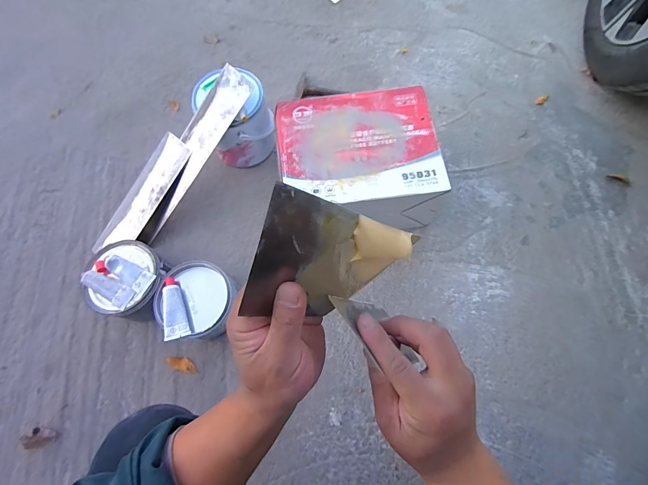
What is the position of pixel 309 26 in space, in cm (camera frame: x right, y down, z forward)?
(-4.4, -65.5, 105.6)

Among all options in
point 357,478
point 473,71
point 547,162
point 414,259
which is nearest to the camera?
point 357,478

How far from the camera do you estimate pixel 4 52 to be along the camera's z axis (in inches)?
40.72

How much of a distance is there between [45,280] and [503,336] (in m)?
1.03

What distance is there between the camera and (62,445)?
27.58 inches

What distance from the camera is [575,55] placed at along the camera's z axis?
3.229ft

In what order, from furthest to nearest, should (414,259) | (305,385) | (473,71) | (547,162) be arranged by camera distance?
(473,71) → (547,162) → (414,259) → (305,385)

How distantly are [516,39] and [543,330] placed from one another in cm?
83.0

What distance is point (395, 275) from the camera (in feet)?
2.54

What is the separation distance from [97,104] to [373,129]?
31.03 inches

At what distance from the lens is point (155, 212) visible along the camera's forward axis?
79.0cm

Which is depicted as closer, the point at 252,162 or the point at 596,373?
the point at 596,373

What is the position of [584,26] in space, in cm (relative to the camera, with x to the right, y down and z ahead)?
(74.5, -61.8, 99.8)

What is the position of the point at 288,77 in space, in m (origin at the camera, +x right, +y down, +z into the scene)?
(-0.101, -0.462, 0.979)

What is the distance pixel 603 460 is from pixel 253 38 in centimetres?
131.8

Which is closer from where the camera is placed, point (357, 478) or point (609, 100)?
point (357, 478)

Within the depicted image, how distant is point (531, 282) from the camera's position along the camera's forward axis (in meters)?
0.77

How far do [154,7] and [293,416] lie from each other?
1256mm

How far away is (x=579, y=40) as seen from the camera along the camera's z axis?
99.7 cm

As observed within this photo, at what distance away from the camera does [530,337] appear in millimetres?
731

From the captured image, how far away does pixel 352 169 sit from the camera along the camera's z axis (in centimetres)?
67.8

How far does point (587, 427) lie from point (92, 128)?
134.1cm

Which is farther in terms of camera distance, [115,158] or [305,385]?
[115,158]
